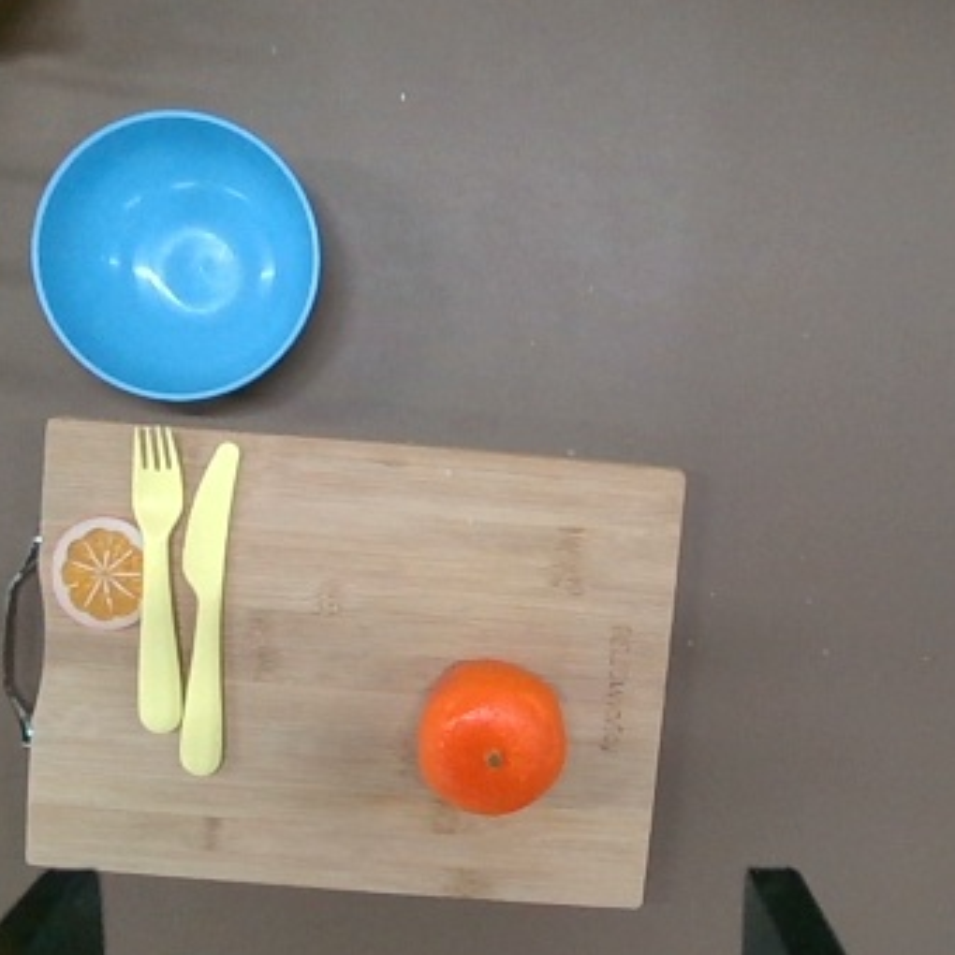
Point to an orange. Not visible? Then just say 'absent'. (492, 737)
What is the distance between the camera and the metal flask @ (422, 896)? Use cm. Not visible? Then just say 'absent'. absent
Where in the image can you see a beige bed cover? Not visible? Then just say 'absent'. absent
